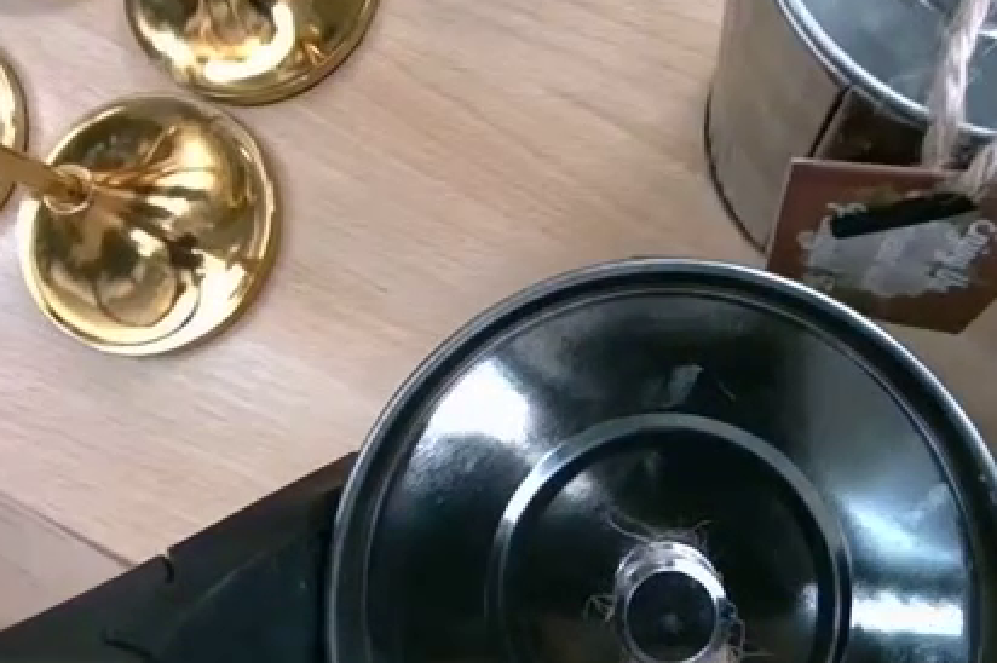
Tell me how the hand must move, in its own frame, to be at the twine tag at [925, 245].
Right 3.7 cm, up 3.0 cm, forward 1.6 cm
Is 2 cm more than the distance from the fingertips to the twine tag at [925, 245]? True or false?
False
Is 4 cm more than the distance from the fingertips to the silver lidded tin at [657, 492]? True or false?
True
